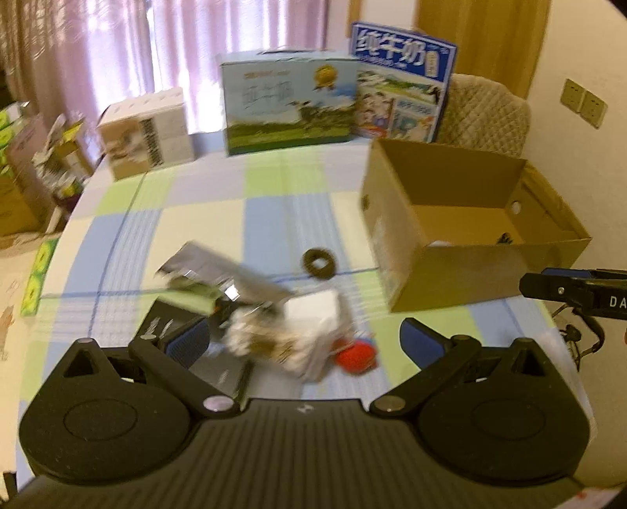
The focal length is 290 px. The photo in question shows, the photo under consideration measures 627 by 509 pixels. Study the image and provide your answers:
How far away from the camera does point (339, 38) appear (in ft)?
3.352

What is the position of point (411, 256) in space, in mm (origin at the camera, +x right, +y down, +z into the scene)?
(109, 6, 289)

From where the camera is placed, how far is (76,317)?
308 millimetres

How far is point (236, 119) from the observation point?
20.24 inches

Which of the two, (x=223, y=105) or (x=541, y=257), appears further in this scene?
(x=223, y=105)

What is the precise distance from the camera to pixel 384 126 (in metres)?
0.625

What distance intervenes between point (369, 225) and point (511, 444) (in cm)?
40.8

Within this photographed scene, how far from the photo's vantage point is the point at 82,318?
1.013 feet

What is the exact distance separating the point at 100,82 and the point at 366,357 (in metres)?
1.641

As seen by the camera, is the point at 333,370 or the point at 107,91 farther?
the point at 107,91

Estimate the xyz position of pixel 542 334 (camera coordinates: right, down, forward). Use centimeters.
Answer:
(36.1, 12.7, 32.5)

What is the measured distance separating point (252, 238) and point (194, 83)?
48.68 inches

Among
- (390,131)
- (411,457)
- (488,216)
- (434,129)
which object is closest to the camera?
(411,457)

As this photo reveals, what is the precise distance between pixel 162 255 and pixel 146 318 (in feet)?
0.449

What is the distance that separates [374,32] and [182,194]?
0.508 metres

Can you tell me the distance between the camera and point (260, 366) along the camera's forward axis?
0.954 ft

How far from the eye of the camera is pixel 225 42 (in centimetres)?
111.5

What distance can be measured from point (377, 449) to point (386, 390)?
0.275 m

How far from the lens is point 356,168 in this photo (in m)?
0.568

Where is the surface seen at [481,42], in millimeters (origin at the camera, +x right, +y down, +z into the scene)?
(484, -576, 543)

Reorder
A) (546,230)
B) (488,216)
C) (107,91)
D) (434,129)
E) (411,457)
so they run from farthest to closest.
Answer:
1. (107,91)
2. (434,129)
3. (488,216)
4. (546,230)
5. (411,457)

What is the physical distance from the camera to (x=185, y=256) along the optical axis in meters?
0.341

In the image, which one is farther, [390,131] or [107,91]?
[107,91]
